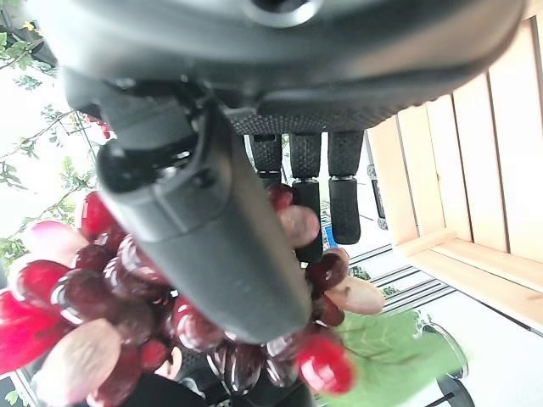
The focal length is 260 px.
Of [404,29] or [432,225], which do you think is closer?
[404,29]

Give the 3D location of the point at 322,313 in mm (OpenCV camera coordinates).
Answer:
(26, 51, 127)

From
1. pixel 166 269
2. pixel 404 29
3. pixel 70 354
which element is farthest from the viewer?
pixel 70 354

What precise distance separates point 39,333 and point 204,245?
10.4 cm

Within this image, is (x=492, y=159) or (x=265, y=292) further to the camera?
(x=492, y=159)

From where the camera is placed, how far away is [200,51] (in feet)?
0.153

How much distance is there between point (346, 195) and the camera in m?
0.146

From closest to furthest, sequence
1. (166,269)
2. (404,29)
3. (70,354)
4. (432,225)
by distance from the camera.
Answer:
(404,29) < (166,269) < (70,354) < (432,225)

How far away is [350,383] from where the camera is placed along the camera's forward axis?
11.6cm

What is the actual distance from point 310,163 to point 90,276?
0.382 ft

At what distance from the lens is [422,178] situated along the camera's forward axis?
1.651 ft

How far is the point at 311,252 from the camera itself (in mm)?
131

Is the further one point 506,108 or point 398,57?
point 506,108

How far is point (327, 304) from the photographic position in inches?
5.13

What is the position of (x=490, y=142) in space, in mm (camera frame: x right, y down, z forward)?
(343, -105, 395)

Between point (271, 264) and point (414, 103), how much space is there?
0.185ft

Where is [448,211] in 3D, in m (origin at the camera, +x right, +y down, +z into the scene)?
(0.366, 0.003, 0.524)

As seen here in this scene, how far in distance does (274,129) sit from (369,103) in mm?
31

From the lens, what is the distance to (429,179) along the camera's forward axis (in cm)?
50.5

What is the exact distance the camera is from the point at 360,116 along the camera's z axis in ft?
0.232

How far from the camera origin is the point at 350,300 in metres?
0.132

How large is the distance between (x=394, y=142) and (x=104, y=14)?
52.3cm
